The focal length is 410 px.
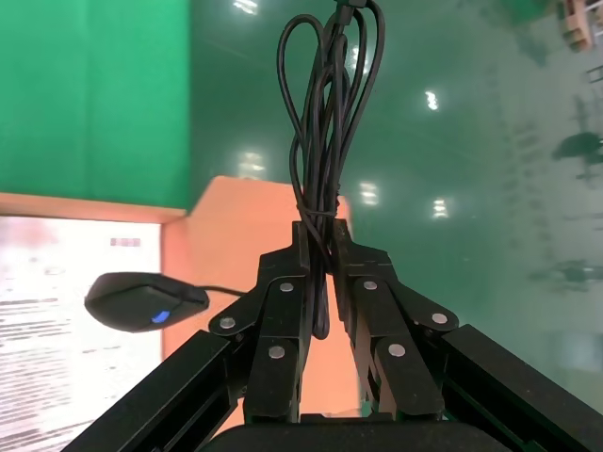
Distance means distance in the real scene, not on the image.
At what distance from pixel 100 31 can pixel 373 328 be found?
47.1 centimetres

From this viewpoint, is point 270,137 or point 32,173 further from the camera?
point 270,137

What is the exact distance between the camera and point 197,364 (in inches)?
3.39

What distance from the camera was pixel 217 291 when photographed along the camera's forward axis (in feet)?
1.30

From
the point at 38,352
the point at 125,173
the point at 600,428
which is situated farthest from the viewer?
the point at 125,173

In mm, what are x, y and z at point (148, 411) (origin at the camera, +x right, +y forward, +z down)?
(-28, 74, 34)

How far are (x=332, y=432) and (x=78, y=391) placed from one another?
1.244 feet

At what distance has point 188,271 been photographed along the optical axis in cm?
38.8

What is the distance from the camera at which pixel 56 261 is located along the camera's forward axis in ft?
1.20

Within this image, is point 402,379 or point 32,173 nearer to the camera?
point 402,379

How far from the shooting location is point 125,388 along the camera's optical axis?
389 millimetres

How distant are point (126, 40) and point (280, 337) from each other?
469 mm

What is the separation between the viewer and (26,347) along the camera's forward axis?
1.120 ft

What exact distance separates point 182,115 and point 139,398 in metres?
0.46

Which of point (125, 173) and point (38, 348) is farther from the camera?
point (125, 173)

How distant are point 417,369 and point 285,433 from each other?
3.2cm

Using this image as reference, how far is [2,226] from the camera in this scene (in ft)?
1.12

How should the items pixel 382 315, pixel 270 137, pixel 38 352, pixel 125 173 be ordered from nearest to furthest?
pixel 382 315 → pixel 38 352 → pixel 125 173 → pixel 270 137

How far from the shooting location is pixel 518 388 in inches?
3.10

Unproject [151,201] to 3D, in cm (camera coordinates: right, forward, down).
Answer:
(-16.3, 44.1, -2.7)

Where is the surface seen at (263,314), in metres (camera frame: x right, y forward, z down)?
(-0.010, 0.108, 0.023)

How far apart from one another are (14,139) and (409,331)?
1.311 ft

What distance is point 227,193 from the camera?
42.8cm
